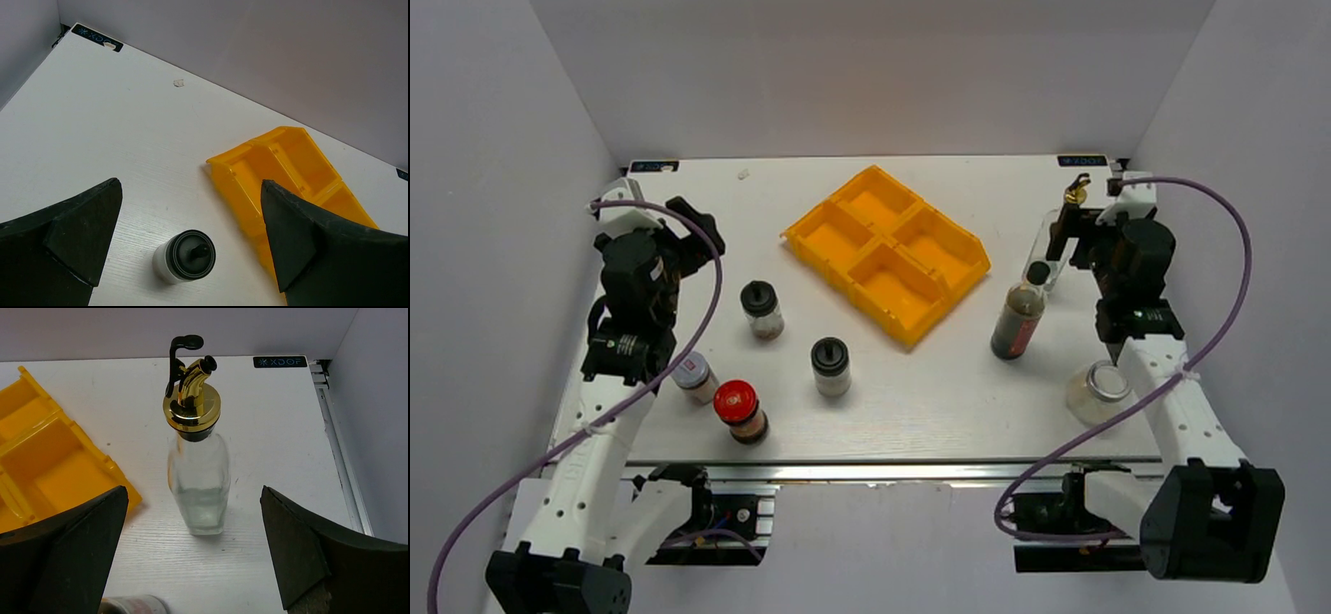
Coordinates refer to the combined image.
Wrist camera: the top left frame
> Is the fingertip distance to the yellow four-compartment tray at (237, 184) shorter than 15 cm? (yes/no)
no
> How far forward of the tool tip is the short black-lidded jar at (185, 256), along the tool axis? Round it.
2 cm
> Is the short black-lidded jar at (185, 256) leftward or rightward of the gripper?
left
